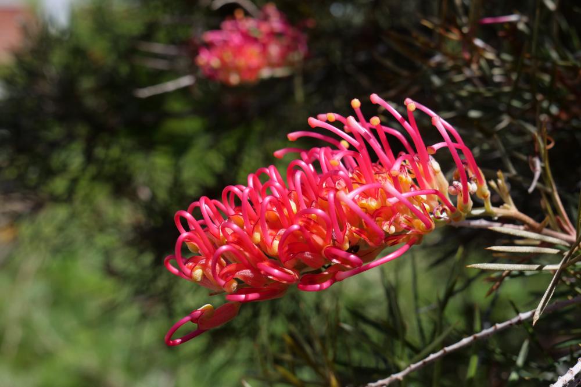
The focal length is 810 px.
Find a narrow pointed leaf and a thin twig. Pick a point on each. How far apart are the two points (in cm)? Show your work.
Narrow pointed leaf: pixel (512, 267), depth ~ 19.0 cm
Thin twig: pixel (165, 86), depth ~ 40.2 cm
Gap in the image plane ~ 13.3 cm
Depth gap = 40.2 - 19.0 = 21.2 cm
Total distance = sqrt(gap in the image plane**2 + depth gap**2) = sqrt(13.3**2 + 21.2**2) = 25.0 cm
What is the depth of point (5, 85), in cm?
50.0
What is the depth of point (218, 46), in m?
0.394
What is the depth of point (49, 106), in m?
0.485
